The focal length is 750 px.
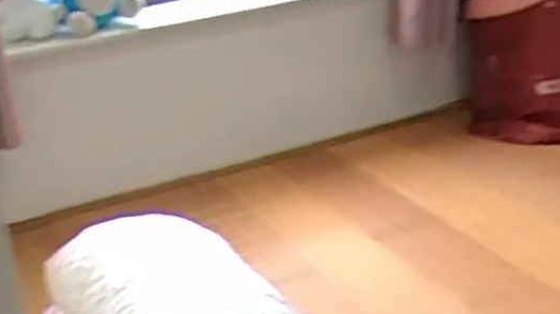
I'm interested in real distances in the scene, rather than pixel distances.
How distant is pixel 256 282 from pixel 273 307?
0.08 m

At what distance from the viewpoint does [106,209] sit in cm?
206.0

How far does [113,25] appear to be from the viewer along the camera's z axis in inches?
90.87

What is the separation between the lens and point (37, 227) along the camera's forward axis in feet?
6.07

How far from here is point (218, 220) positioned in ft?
7.17

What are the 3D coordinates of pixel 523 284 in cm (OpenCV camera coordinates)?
(54.6, 29.4, 176.7)

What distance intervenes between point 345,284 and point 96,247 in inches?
23.22

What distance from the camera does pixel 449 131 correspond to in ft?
8.41

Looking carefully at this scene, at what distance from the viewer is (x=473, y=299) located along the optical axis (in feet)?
5.56

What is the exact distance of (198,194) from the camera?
7.335 feet

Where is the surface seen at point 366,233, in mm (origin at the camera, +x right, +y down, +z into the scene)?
(225, 204, 2018)

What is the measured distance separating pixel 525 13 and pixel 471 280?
1.30m

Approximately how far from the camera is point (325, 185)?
2.29 m

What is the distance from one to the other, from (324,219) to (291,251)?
22.5 centimetres

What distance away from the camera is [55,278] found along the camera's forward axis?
134.6 centimetres

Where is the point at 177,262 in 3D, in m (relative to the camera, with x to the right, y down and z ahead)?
(-0.201, 0.207, 1.438)

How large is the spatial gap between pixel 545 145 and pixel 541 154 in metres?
0.05

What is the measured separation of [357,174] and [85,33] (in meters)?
0.95
